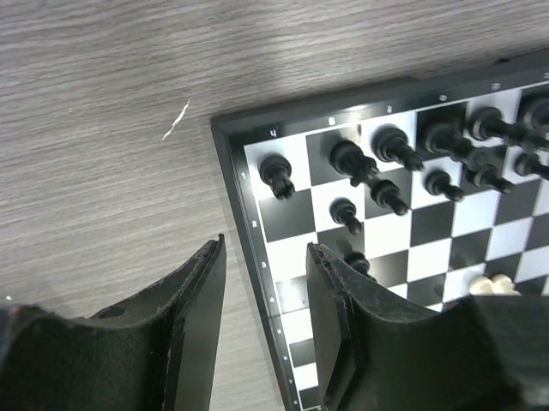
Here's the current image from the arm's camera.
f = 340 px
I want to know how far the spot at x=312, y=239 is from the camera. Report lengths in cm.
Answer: Approximately 21.2 cm
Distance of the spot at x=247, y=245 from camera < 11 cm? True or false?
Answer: False
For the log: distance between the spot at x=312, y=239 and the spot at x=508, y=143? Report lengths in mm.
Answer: Approximately 117 mm
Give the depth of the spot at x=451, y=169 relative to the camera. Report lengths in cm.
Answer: Approximately 20.5 cm
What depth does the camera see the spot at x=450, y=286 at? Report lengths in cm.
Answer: Approximately 25.7 cm
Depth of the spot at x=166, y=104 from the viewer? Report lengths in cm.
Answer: Approximately 17.4 cm
